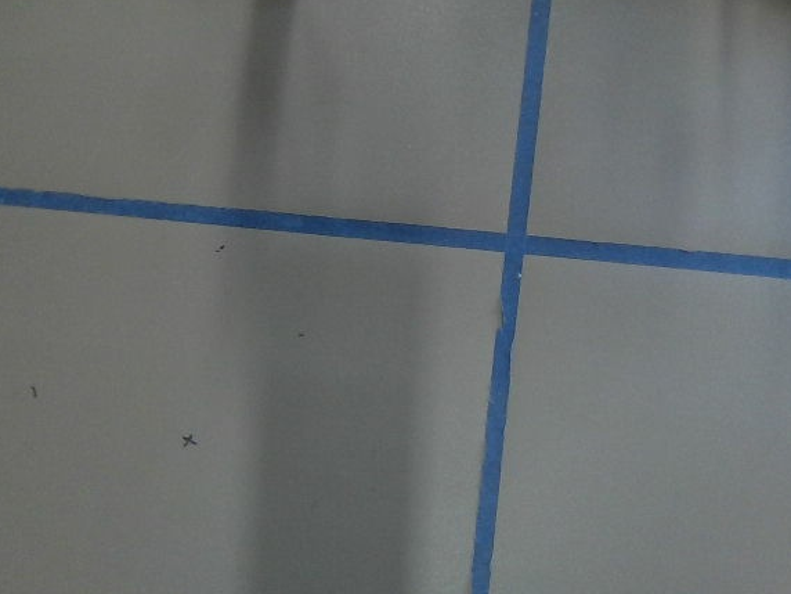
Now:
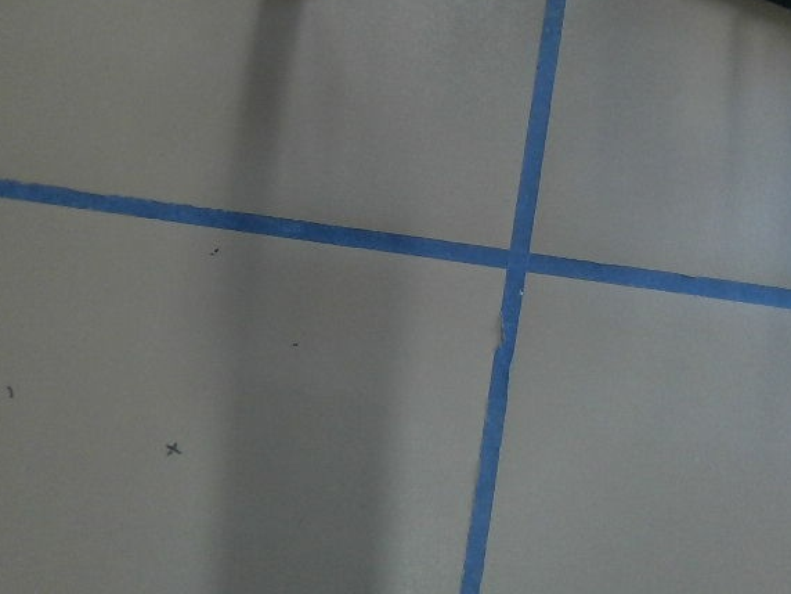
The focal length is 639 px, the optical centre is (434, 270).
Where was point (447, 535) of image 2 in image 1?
[457, 515]
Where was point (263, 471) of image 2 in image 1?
[277, 458]
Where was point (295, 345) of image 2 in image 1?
[301, 336]
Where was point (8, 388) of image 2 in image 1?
[33, 387]
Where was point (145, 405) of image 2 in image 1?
[162, 398]
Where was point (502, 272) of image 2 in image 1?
[500, 255]
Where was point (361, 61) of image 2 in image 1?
[353, 55]
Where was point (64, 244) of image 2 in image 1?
[78, 247]
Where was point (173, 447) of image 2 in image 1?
[189, 439]
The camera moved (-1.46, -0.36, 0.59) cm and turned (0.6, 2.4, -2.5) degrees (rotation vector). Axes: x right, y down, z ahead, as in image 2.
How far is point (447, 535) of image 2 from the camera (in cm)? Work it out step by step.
Match in image 1: (457, 515)
Lens distortion: small
With the camera's turn undone = (457, 515) rotated by (-0.6, -2.4, 2.5) degrees = (419, 523)
Disparity in x = 419 - 447 = -28 px
Pixels from centre = 419 - 434 = -15 px
Depth = (focal length × move right - pixels from centre × move ahead) / disparity = (639 × (-1.46) - (-15) × 0.59) / (-28) = (-932.94 - (-8.85)) / (-28) = -924.09 / (-28) = 33.0 cm
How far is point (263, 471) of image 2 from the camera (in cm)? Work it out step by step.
Match in image 1: (277, 458)
Lens distortion: small
With the camera's turn undone = (277, 458) rotated by (-0.6, -2.4, 2.5) degrees = (239, 460)
Disparity in x = 239 - 263 = -24 px
Pixels from centre = 239 - 434 = -195 px
Depth = (focal length × move right - pixels from centre × move ahead) / disparity = (639 × (-1.46) - (-195) × 0.59) / (-24) = (-932.94 - (-115.05)) / (-24) = -817.89 / (-24) = 34.1 cm
